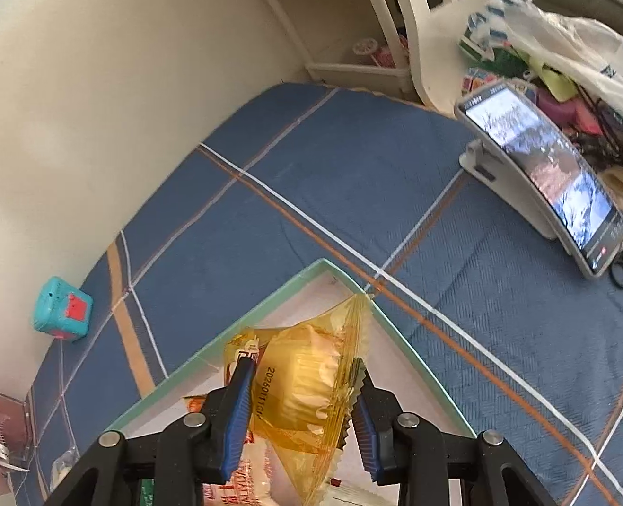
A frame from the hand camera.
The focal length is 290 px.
### The spot at pixel (139, 323) is how far from the camera?
(1) 286mm
(2) 588mm
(3) 1211mm
(4) 2493mm
(1)

### Please tell me the depth of the spot at pixel (243, 184) as seen from the camera.
(1) 329mm
(2) 168mm
(3) 86mm
(4) 646mm
(1)

### Let me know the depth of the spot at pixel (181, 213).
(1) 608mm
(2) 357mm
(3) 1035mm
(4) 209mm
(2)

### As seen in the photo, which lies farther from the camera: the spot at pixel (485, 216) or the spot at pixel (127, 361)?
(1) the spot at pixel (485, 216)
(2) the spot at pixel (127, 361)
(2)

### Could you tell me how far apart the spot at pixel (336, 207) and the spot at pixel (485, 216) really are?
(1) 199mm
(2) 128mm
(2)

### What distance is the spot at pixel (336, 207) from the camera at?
(1) 170mm
(2) 257mm
(2)

### Estimate depth: the spot at pixel (516, 237).
(1) 179mm
(2) 392mm
(1)

### Tell me how far it is between the spot at pixel (516, 237) and the spot at pixel (243, 184).
(1) 153mm
(2) 285mm
(3) 531mm
(4) 82mm
(2)

